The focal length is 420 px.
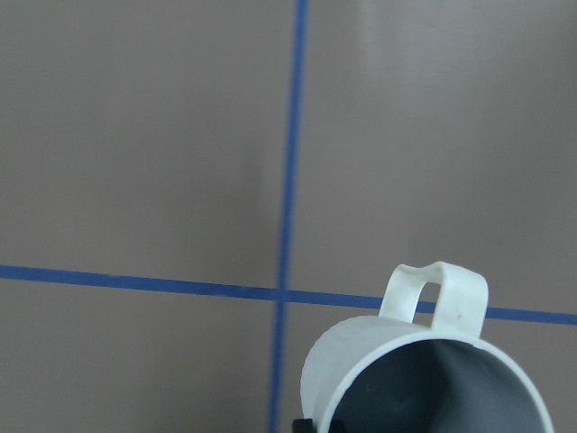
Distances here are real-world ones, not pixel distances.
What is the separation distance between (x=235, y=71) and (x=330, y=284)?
198mm

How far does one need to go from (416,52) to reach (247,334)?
290 millimetres

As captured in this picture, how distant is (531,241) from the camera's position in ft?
1.28

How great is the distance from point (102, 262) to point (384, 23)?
317 millimetres

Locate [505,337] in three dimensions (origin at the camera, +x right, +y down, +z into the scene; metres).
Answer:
(0.197, 0.108, 0.382)

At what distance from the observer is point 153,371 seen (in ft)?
1.09

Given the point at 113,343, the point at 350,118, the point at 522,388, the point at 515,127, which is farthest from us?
the point at 515,127

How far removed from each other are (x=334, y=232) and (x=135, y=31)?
0.766 ft

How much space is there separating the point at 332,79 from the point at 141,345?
0.27 m

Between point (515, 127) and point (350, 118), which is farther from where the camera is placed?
point (515, 127)

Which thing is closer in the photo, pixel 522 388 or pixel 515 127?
pixel 522 388

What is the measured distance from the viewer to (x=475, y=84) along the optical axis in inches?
15.34

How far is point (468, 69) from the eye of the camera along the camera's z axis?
38.9 centimetres

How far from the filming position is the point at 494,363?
0.612 ft

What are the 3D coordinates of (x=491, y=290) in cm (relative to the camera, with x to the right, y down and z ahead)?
(18.5, 6.5, 38.2)

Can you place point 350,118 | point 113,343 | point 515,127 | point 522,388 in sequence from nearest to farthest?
1. point 522,388
2. point 113,343
3. point 350,118
4. point 515,127

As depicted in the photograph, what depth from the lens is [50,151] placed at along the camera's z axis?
1.078ft

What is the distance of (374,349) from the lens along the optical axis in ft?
0.53

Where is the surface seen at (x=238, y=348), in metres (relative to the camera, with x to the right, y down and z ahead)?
(-0.041, 0.106, 0.345)

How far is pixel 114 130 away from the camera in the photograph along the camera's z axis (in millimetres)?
337

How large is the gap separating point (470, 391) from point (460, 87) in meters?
0.28

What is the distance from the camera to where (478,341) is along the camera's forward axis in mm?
177

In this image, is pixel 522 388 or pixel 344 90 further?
pixel 344 90
